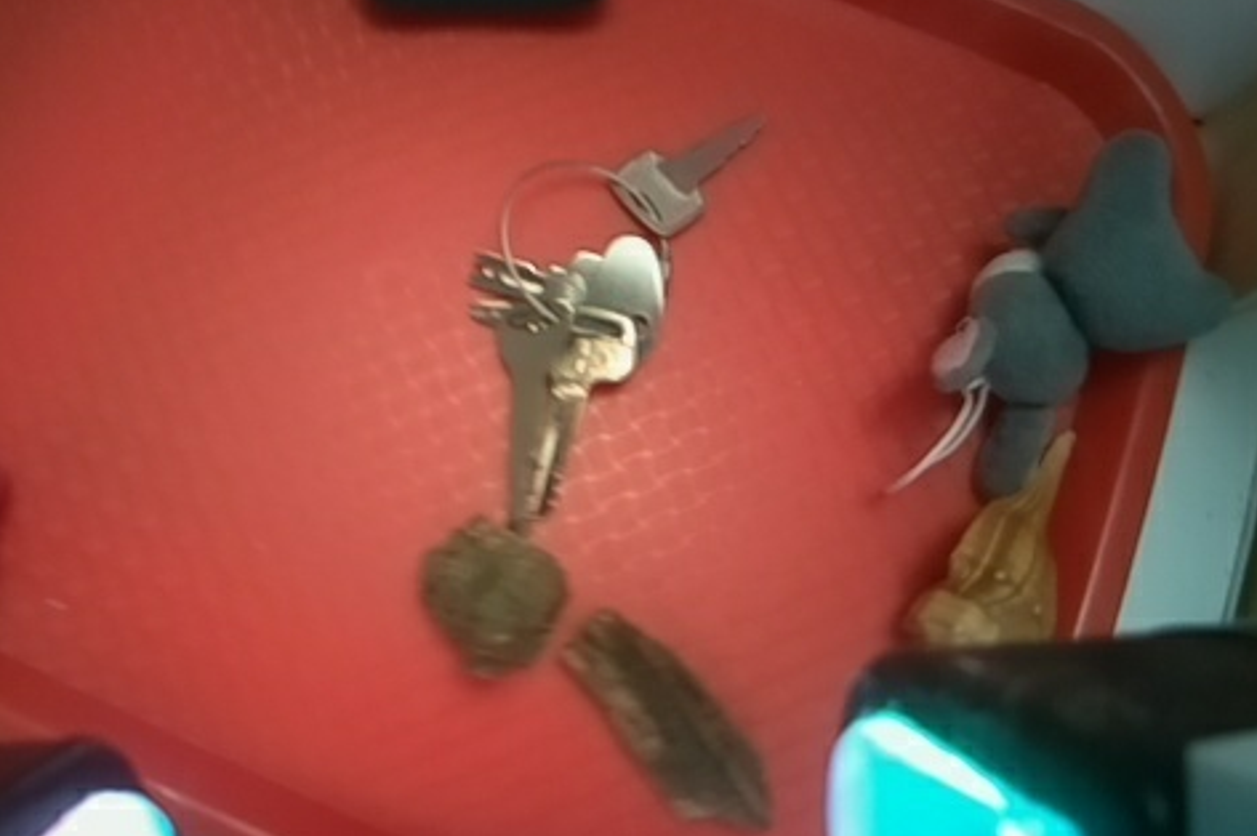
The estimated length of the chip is six centimetres.
